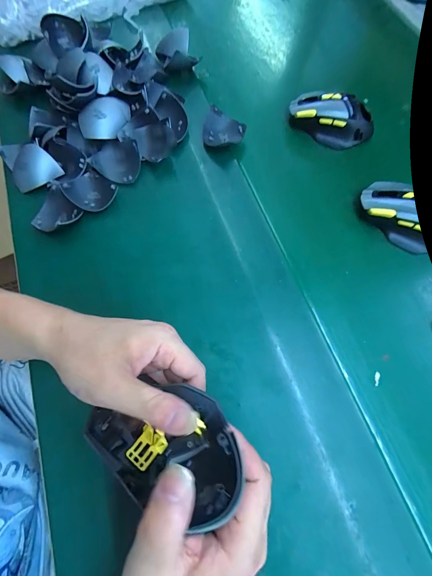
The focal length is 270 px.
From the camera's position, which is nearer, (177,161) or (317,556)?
(317,556)

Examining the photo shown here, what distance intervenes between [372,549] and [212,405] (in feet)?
0.62

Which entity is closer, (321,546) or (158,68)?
(321,546)

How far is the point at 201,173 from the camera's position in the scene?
0.34 metres

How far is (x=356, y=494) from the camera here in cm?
23.5

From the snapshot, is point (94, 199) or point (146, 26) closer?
point (94, 199)

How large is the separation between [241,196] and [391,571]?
39.0cm

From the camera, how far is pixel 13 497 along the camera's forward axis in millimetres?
258

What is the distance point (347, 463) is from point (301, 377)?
0.08 metres

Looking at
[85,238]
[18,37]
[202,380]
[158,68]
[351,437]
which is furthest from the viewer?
[18,37]

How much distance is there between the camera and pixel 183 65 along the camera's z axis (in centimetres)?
39.0

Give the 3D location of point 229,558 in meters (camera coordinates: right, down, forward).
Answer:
(0.008, 0.157, 0.154)

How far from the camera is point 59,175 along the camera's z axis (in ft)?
1.14

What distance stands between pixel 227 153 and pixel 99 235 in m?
0.20

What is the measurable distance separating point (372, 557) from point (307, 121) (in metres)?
0.47

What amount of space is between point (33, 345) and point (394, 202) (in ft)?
1.28

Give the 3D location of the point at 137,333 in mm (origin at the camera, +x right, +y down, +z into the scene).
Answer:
(-59, 35, 202)

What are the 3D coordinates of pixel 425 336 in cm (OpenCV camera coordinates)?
(23.0, 5.3, 29.2)

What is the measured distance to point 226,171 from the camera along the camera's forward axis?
1.174 ft

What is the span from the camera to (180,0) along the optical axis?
0.48 m

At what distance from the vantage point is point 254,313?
28.9 centimetres

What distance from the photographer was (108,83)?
1.236 feet

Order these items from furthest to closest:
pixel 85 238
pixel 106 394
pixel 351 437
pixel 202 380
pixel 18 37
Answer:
pixel 18 37
pixel 85 238
pixel 351 437
pixel 202 380
pixel 106 394
